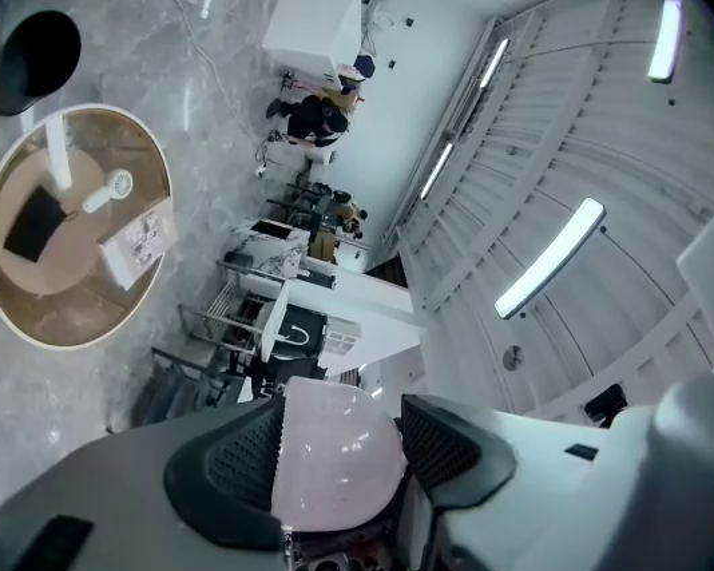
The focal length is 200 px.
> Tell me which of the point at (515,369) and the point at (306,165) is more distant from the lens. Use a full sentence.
Comparing the point at (306,165) and the point at (515,369), the more distant object is the point at (306,165).
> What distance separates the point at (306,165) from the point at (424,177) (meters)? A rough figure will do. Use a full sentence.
The point at (306,165) and the point at (424,177) are 2.9 m apart.
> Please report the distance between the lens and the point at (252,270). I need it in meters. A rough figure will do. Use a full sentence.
The estimated depth of the point at (252,270) from the camera is 1.9 m.
